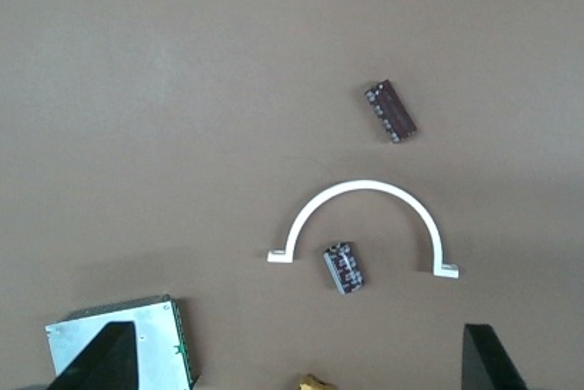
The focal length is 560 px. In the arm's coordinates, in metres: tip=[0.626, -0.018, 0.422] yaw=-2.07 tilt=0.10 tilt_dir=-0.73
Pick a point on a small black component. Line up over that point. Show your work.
Small black component: at (381, 96)
Going straight down, the gripper lands at: (316, 208)
Gap right in the image ≈ 0.068 m
Gap up in the image ≈ 0.113 m
Image right, in the arm's axes = (cos(yaw), sin(yaw)) = (cos(-2.07), sin(-2.07)) = (-0.479, -0.878)
Image up, in the arm's axes = (-sin(yaw), cos(yaw)) = (0.878, -0.479)
Move = gap right × image right + gap up × image up = 0.068 × (-0.479, -0.878) + 0.113 × (0.878, -0.479) = (0.067, -0.114) m
Target = tip + move = (0.626, -0.018) + (0.067, -0.114) = (0.693, -0.132) m
Distance to move = √(0.067² + (-0.114)²) = 0.132 m
Already lined up (within 0.02 m)? 0.132 ≥ 0.02, so no
